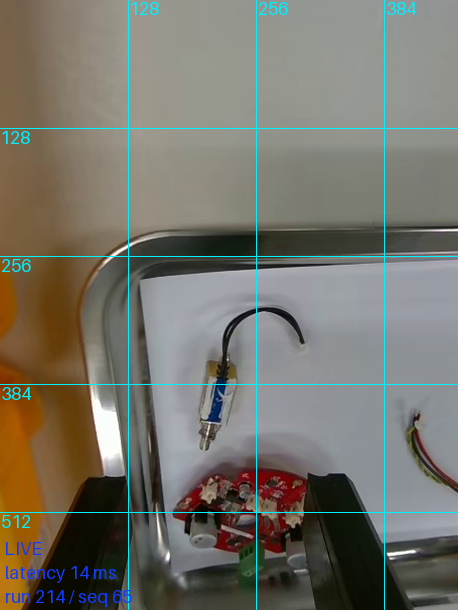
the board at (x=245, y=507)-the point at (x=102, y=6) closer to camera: the point at (x=102, y=6)
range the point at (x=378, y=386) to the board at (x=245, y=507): 10.7 cm
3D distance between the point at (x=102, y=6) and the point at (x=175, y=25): 2.7 cm
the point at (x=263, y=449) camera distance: 23.1 cm
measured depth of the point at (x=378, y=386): 22.4 cm
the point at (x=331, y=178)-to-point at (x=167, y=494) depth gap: 5.8 cm
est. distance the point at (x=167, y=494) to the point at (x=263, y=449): 6.4 cm
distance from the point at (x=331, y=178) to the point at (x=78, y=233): 11.5 cm
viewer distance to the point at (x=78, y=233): 17.2 cm
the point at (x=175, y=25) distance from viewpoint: 14.7 cm
